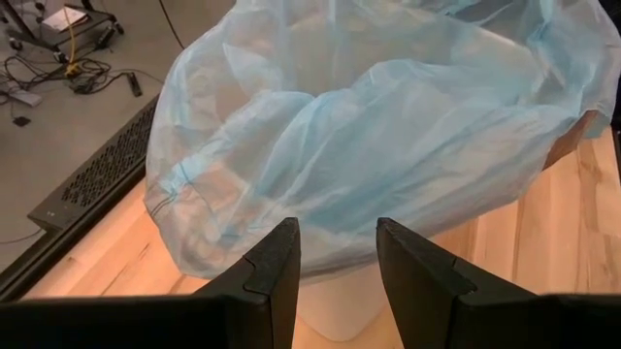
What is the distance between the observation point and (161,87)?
82.21 inches

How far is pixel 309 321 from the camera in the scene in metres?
0.380

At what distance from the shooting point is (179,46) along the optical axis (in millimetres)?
2436

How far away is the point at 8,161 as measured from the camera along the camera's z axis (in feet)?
5.622

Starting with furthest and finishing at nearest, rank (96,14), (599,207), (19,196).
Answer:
(96,14), (19,196), (599,207)

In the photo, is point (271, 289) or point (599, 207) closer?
point (271, 289)

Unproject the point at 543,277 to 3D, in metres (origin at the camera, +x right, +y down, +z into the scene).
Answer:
(0.299, 0.130, 0.402)

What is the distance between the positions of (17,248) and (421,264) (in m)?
1.862

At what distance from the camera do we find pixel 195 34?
2528 mm

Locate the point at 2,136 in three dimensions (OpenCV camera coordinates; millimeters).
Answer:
(-1842, -244, 1846)

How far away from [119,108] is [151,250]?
1.891 meters

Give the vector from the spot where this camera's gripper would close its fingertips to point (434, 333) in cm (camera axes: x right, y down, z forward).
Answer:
(1.6, 1.4, -4.3)

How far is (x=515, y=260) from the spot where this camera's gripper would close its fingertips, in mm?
417

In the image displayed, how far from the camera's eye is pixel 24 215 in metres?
1.472

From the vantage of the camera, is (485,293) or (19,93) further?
(19,93)

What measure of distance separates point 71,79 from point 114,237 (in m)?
2.345

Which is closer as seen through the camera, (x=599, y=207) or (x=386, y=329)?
(x=386, y=329)

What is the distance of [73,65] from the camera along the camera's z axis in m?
2.243

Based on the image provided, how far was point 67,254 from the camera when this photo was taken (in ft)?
1.506

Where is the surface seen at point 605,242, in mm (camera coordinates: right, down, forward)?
(404, 90, 428)

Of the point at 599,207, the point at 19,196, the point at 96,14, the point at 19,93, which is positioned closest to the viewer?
the point at 599,207

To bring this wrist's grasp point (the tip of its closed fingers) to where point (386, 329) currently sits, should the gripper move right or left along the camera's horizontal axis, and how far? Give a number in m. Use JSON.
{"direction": "right", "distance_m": 0.078}

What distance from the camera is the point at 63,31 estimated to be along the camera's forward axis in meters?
2.401

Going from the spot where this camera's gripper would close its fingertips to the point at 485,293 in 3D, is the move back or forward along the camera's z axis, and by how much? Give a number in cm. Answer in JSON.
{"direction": "back", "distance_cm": 5.2}

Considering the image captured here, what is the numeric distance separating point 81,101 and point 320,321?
2.358 m

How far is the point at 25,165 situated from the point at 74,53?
111.3cm

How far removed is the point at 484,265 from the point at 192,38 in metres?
2.696
